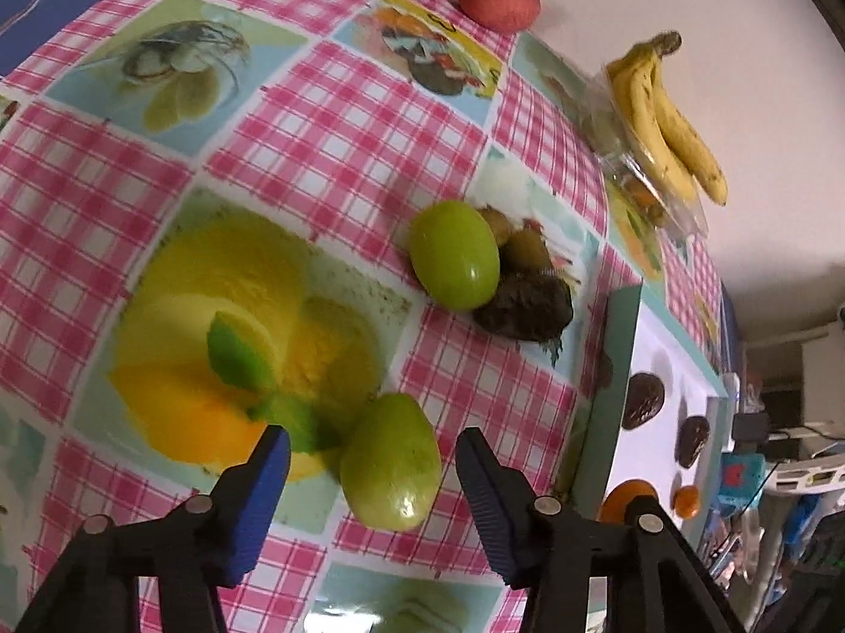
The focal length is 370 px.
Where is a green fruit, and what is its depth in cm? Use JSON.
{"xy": [452, 247], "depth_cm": 14.9}
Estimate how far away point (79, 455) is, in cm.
10.7
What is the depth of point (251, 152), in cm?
15.2
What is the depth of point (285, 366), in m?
0.147
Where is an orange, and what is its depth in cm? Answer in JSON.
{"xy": [612, 510], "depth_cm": 13.6}
